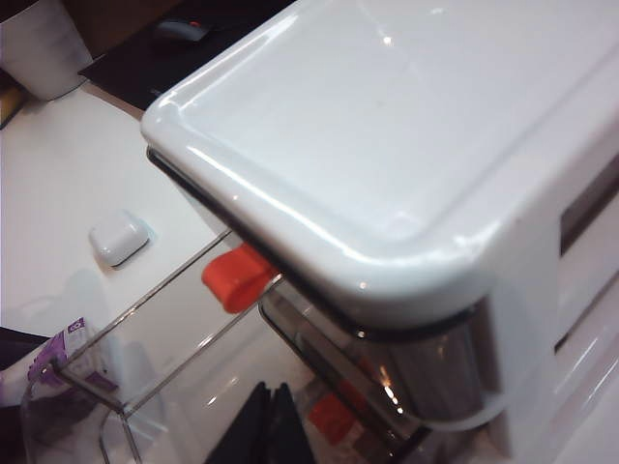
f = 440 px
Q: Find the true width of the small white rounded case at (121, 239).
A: The physical width of the small white rounded case at (121, 239) comes out to 47 mm.
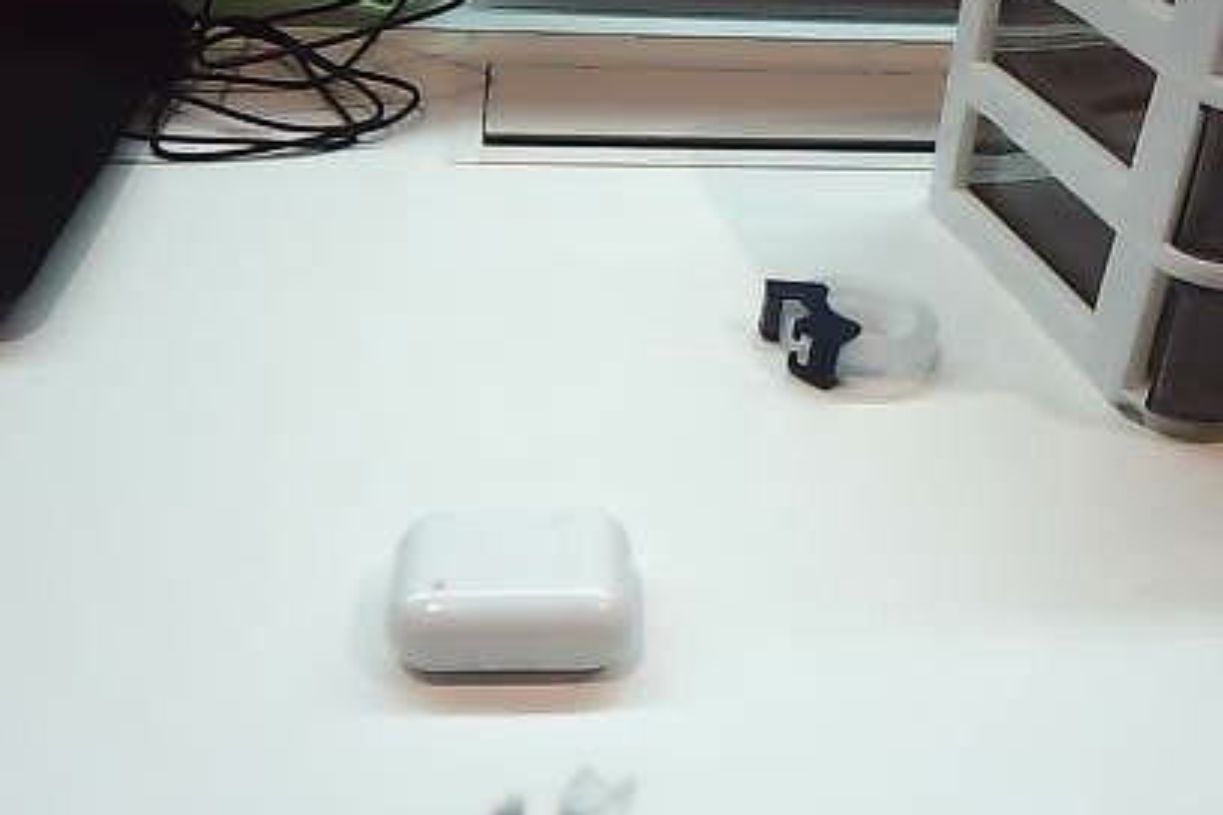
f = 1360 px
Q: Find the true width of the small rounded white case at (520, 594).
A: The physical width of the small rounded white case at (520, 594) comes out to 39 mm.
